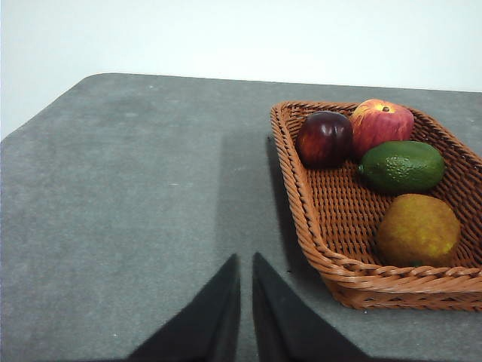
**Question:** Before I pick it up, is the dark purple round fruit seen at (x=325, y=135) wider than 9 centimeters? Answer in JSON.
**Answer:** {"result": false}

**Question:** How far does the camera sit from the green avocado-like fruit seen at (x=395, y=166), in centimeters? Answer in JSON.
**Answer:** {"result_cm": 33.3}

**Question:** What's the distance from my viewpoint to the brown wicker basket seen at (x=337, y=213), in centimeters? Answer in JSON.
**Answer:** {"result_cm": 32.8}

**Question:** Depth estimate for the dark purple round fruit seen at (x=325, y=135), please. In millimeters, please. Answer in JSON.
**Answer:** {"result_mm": 366}

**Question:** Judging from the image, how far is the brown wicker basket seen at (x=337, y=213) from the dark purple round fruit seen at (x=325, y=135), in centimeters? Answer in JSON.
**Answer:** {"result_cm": 8.8}

